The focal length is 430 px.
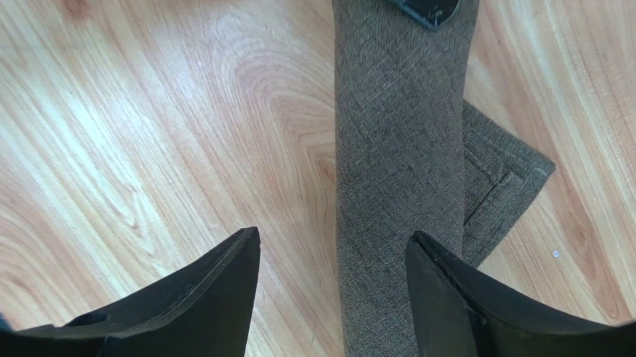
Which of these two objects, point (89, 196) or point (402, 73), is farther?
point (89, 196)

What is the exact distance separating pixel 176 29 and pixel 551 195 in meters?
0.190

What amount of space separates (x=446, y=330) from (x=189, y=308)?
54 mm

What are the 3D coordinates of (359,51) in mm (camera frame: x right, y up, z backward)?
(17, 51, -174)

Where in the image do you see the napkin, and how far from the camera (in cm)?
(396, 152), 18.0 cm

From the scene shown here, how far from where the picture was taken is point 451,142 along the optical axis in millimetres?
185

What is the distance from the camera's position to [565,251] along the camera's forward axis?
210mm

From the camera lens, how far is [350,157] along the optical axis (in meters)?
0.182

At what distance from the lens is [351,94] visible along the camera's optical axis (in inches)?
7.02

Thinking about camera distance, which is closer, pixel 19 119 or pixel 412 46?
pixel 412 46

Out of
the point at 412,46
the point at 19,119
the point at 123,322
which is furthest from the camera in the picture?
the point at 19,119

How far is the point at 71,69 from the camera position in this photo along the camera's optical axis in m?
0.191

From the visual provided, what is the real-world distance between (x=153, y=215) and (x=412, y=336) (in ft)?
0.432

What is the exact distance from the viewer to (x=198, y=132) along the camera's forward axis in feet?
0.644

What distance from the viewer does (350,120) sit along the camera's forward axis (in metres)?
0.180

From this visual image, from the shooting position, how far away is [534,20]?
19.0 cm

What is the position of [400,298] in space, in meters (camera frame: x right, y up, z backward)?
(0.037, -0.054, -0.189)

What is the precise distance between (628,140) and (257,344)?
0.681 feet
